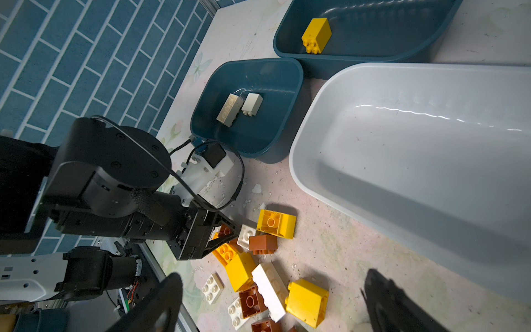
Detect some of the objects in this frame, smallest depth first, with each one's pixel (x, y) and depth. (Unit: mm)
white plastic bin: [435, 159], 214 mm
yellow toy brick: [306, 301], 216 mm
white toy brick: [274, 293], 239 mm
brown toy brick: [266, 243], 266 mm
brown toy brick: [252, 302], 269 mm
yellow toy brick: [279, 224], 271 mm
yellow toy brick: [239, 270], 275 mm
white toy brick: [235, 311], 286 mm
dark teal plastic bin: [363, 31], 313 mm
white toy brick: [213, 287], 317 mm
yellow toy brick: [318, 33], 319 mm
dark teal plastic bin: [267, 137], 358 mm
white toy brick: [253, 101], 385 mm
white toy brick: [232, 105], 404 mm

